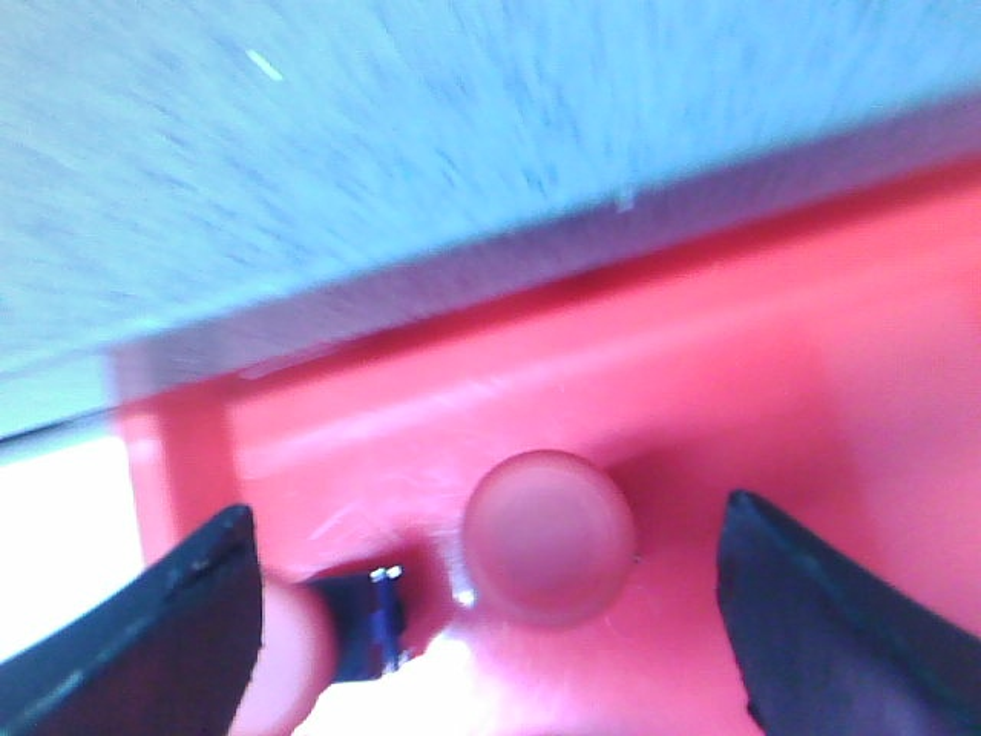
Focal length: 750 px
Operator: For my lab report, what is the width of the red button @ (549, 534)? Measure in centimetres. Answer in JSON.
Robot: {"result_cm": 3.8}
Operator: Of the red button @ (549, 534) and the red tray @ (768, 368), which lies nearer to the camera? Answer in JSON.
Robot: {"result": "red button"}
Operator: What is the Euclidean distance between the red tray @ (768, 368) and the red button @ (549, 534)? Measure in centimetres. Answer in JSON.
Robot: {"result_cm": 11.2}
